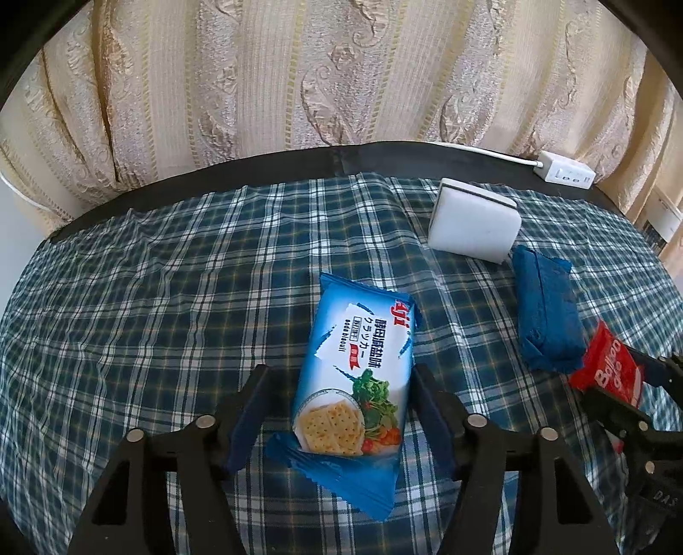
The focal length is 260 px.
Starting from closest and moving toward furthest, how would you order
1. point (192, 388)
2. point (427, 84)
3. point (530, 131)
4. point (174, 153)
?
point (192, 388)
point (427, 84)
point (174, 153)
point (530, 131)

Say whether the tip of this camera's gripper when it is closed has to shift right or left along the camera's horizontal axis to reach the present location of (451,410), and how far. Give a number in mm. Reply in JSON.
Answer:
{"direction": "right", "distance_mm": 38}

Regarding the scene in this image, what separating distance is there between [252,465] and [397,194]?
0.767ft

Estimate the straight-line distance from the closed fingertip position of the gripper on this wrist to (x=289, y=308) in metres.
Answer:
0.048

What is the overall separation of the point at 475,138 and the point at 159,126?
41.3cm

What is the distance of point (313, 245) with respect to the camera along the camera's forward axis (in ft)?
0.597

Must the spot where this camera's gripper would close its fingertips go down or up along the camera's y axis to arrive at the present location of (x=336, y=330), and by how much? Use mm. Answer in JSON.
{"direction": "up", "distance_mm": 21}

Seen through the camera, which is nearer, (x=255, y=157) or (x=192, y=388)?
(x=192, y=388)

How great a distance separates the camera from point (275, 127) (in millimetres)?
257

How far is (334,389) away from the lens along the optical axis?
0.332 feet

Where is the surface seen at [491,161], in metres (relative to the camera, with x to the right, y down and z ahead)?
(0.209, -0.196, 0.291)

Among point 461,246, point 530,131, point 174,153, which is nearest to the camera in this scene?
point 461,246

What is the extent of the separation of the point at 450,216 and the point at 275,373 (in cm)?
14.2

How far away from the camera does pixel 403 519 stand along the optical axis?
0.083 metres

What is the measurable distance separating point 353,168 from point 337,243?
123mm

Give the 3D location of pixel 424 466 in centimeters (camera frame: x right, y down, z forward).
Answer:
(3.7, 7.5, 9.7)

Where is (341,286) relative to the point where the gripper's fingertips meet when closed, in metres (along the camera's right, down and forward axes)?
(-0.001, -0.041, 0.000)

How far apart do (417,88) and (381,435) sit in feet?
1.104

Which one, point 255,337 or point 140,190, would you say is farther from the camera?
point 140,190

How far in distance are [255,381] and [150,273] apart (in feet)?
0.486

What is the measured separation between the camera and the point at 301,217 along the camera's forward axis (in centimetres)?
20.3

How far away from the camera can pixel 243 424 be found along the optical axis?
0.076 metres

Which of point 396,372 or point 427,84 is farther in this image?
point 427,84

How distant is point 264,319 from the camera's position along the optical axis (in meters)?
0.146

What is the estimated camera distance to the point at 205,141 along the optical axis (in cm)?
23.9

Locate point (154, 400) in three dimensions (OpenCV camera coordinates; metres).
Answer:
(-0.106, 0.057, 0.112)

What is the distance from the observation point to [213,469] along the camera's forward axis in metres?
0.055
